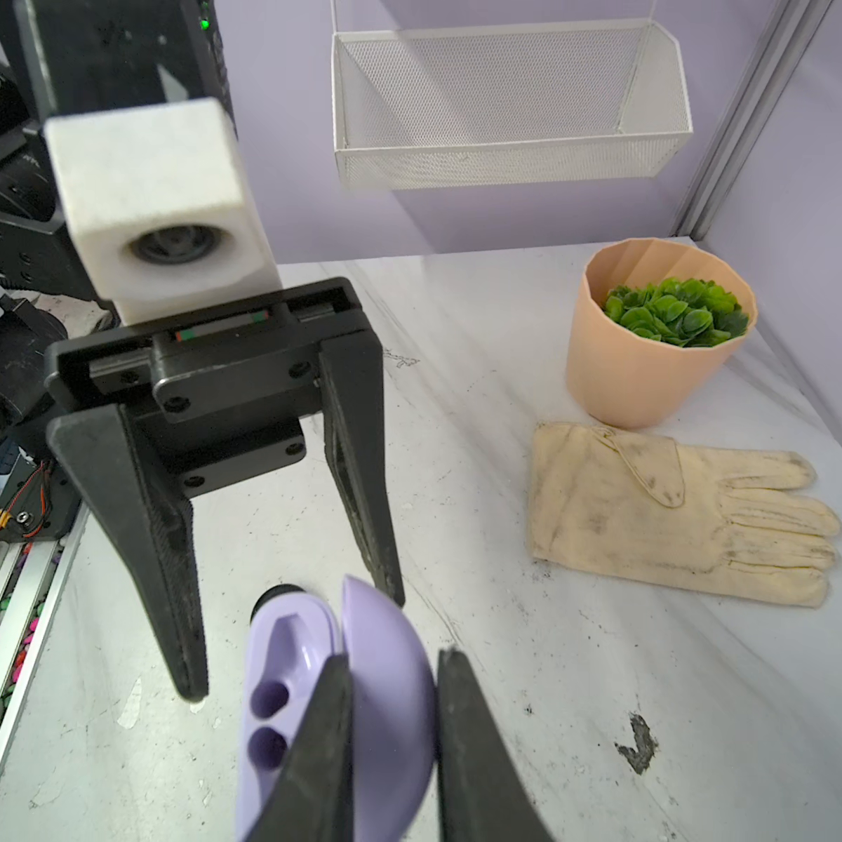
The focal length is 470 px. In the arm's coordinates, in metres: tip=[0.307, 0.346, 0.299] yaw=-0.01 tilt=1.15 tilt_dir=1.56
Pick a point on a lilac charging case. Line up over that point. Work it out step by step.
Lilac charging case: at (293, 629)
Where the gripper would land: (385, 773)
Gap right in the picture ≈ -0.022 m
Gap up in the picture ≈ 0.012 m
Picture right, in the arm's axes = (cos(yaw), sin(yaw)) = (cos(-0.01), sin(-0.01)) = (1.000, -0.010)
Picture up, in the arm's axes = (-sin(yaw), cos(yaw)) = (0.010, 1.000)
Move = gap right · picture right + gap up · picture up = -0.022 · (1.000, -0.010) + 0.012 · (0.010, 1.000) = (-0.022, 0.012) m
Goal = tip + move = (0.307, 0.346) + (-0.022, 0.012) = (0.285, 0.358) m
Length of the move = √((-0.022)² + 0.012²) = 0.025 m
Lined up already (within 0.02 m)? 0.025 ≥ 0.02, so no
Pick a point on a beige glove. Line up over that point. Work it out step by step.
Beige glove: at (653, 510)
Where the gripper would land: (385, 773)
Gap right in the picture ≈ 0.233 m
Gap up in the picture ≈ 0.169 m
Picture right, in the arm's axes = (cos(yaw), sin(yaw)) = (cos(-0.01), sin(-0.01)) = (1.000, -0.010)
Picture up, in the arm's axes = (-sin(yaw), cos(yaw)) = (0.010, 1.000)
Move = gap right · picture right + gap up · picture up = 0.233 · (1.000, -0.010) + 0.169 · (0.010, 1.000) = (0.235, 0.167) m
Goal = tip + move = (0.307, 0.346) + (0.235, 0.167) = (0.542, 0.513) m
Length of the move = √(0.235² + 0.167²) = 0.288 m
Lined up already (within 0.02 m)? 0.288 ≥ 0.02, so no
